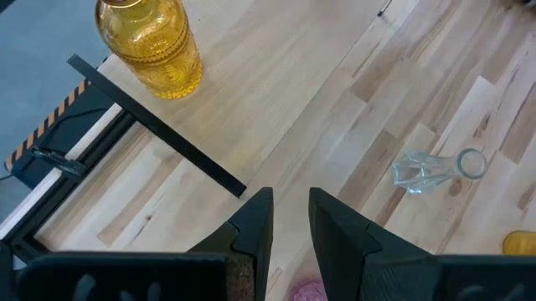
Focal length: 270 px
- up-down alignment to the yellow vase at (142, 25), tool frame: Up: 75 mm.
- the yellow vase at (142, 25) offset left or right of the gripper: Left: 98 mm.
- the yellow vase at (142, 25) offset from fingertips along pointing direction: 108 mm.
